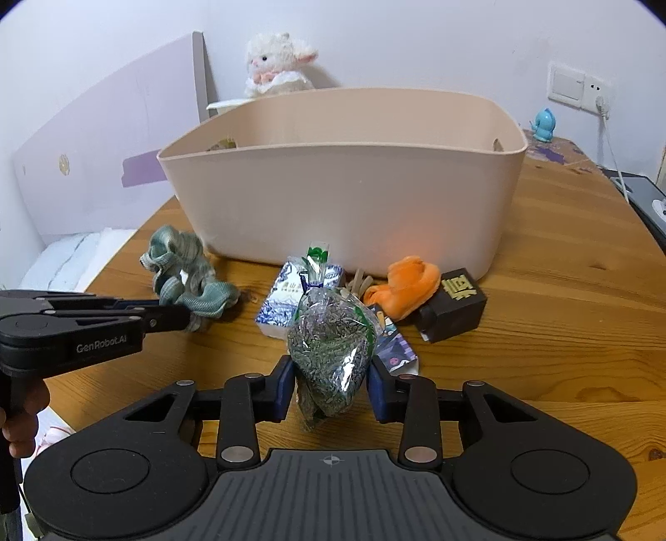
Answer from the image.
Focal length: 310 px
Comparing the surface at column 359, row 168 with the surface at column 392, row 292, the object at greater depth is the surface at column 392, row 292.
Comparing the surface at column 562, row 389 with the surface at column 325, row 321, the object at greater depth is the surface at column 562, row 389.
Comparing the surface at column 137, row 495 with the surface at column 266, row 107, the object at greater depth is the surface at column 266, row 107.
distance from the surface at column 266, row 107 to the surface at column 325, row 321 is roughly 33.1 cm
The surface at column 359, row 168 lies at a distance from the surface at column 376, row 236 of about 5.3 cm.
